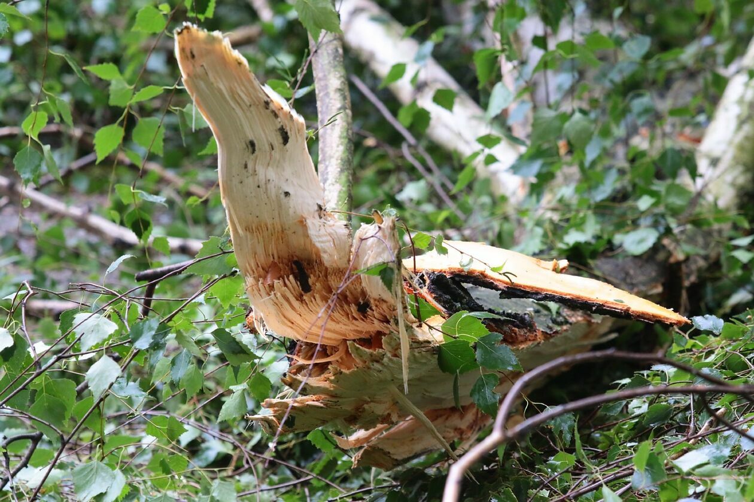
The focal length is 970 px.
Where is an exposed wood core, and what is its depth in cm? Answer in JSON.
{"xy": [360, 303], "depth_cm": 94.8}
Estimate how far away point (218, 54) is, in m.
0.855
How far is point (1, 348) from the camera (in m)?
0.977
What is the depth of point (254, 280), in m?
0.942
